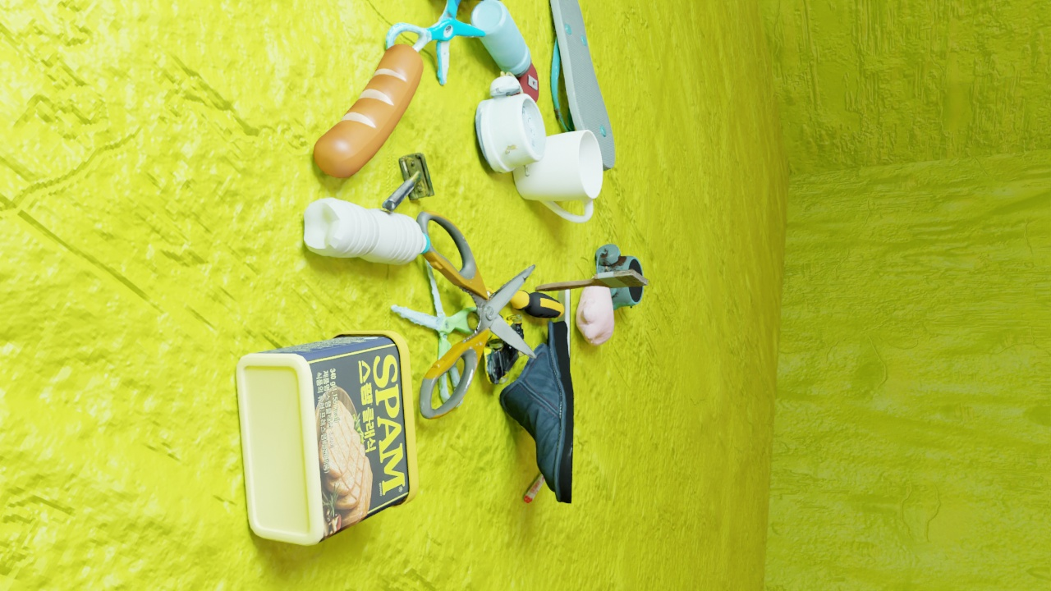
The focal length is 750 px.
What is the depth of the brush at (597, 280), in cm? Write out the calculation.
Opposite edges: (536, 287), (647, 282)
Physical span across the line of sight ~ 13.4 cm
Span in the image = sqrt((647 - 536)**2 + (287 - 282)**2) = 111 px
Depth = focal length * physical span / span in the image = 750 * 13.4 / 111 = 90.5 cm
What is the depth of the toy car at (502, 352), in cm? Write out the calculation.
Opposite edges: (522, 324), (487, 374)
Physical span across the line of sight ~ 6.7 cm
Span in the image = sqrt((522 - 487)**2 + (374 - 324)**2) = 61 px
Depth = focal length * physical span / span in the image = 750 * 6.7 / 61 = 82.4 cm
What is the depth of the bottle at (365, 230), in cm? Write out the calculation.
Opposite edges: (303, 223), (426, 239)
Physical span across the line of sight ~ 10.2 cm
Span in the image = sqrt((426 - 303)**2 + (239 - 223)**2) = 124 px
Depth = focal length * physical span / span in the image = 750 * 10.2 / 124 = 61.7 cm
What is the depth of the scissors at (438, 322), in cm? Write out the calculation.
Opposite edges: (424, 261), (445, 400)
Physical span across the line of sight ~ 13.8 cm
Span in the image = sqrt((445 - 424)**2 + (400 - 261)**2) = 141 px
Depth = focal length * physical span / span in the image = 750 * 13.8 / 141 = 73.4 cm
